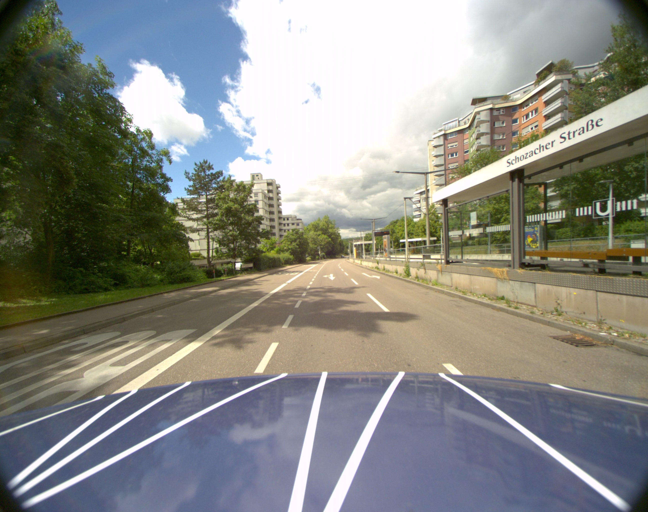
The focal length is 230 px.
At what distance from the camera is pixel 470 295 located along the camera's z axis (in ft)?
25.4

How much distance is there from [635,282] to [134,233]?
2191 cm

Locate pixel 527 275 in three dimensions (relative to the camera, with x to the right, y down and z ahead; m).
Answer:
(5.44, 0.45, 6.13)

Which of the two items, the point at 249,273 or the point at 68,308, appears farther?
the point at 249,273

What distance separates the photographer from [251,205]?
22.9 m

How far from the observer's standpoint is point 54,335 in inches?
203

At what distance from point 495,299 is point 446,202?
14.1 ft

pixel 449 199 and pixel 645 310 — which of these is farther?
pixel 449 199

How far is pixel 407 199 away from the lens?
14.0m

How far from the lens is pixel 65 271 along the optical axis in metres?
13.1

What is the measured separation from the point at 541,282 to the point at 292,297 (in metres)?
7.70

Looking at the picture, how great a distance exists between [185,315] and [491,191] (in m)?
10.7

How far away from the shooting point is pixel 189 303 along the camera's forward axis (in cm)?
904

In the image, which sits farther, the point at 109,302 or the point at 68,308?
the point at 109,302

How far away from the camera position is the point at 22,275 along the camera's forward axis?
10.5 m

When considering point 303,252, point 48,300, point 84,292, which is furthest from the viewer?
point 303,252

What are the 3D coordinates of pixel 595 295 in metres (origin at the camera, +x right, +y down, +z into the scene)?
(4.85, 0.66, 4.08)

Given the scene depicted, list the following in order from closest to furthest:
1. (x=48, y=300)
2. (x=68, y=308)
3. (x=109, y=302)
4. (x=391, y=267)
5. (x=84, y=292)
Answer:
(x=68, y=308) < (x=109, y=302) < (x=48, y=300) < (x=84, y=292) < (x=391, y=267)

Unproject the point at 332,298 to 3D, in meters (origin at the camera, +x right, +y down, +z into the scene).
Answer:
(0.28, 1.56, 8.87)

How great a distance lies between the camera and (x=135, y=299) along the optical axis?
9.13 metres

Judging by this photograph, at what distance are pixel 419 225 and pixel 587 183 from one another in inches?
1280

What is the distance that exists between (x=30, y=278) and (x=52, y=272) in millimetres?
689

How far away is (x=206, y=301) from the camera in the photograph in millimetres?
9311
